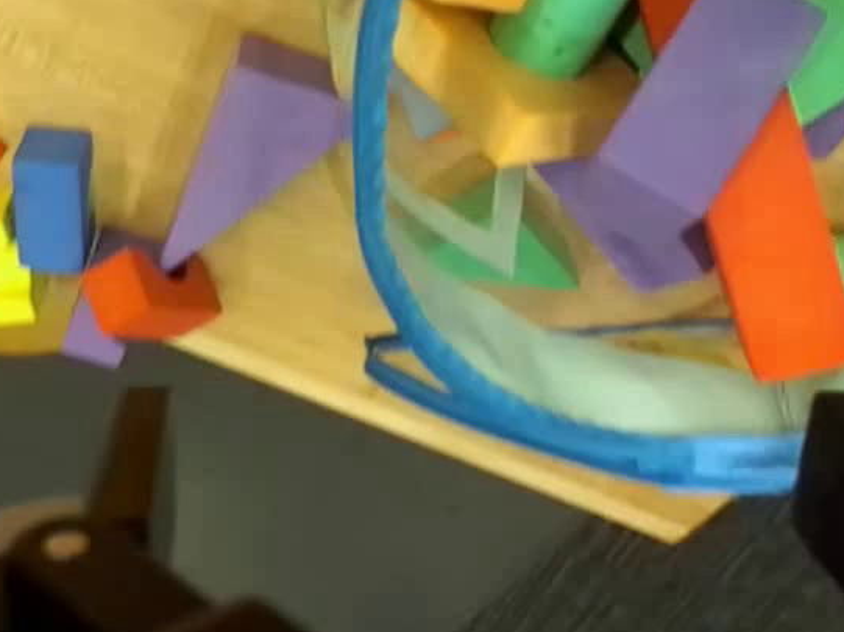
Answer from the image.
From end to end, how long is the blue square block at (52, 155)? Use a full sentence.
Measured along its longest side, the blue square block at (52, 155) is about 3.1 in.

open gripper how much for the blue square block at (52, 155)? Use a full sentence.
The span of the blue square block at (52, 155) from edge to edge is 1.6 in.

distance camera the blue square block at (52, 155)
Use a full sentence.
From where the picture was taken, the blue square block at (52, 155) is about 23.8 in away.

